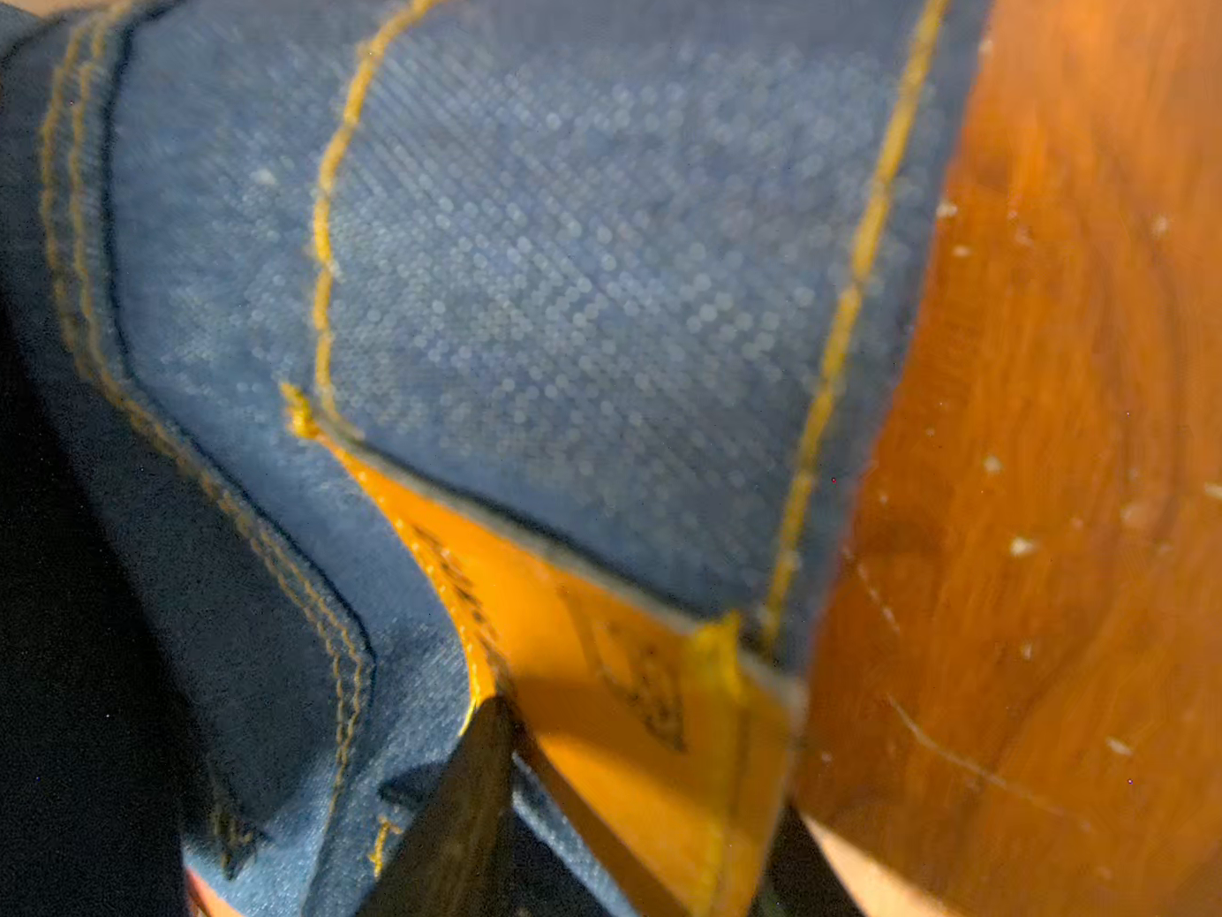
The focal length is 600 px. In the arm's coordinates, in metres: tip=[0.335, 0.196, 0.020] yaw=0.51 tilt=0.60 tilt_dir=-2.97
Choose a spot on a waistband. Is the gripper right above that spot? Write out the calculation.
Waistband: at (597, 240)
Where the gripper would land: (635, 685)
Gap right in the image ≈ 0.010 m (measured in the arm's xy plane; from this camera angle, the point appears left of the landing spot)
Gap up in the image ≈ 0.071 m
Image right, in the arm's axes = (cos(yaw), sin(yaw)) = (cos(0.51), sin(0.51)) = (0.873, 0.488)
Image up, in the arm's axes = (-sin(yaw), cos(yaw)) = (-0.488, 0.873)
Move = gap right × image right + gap up × image up = 0.010 × (0.873, 0.488) + 0.071 × (-0.488, 0.873) = (-0.026, 0.067) m
New position = tip + move = (0.335, 0.196) + (-0.026, 0.067) = (0.309, 0.263) m
Distance to move = √((-0.026)² + 0.067²) = 0.072 m
Lined up (within 0.02 m)? 0.072 ≥ 0.02, so no
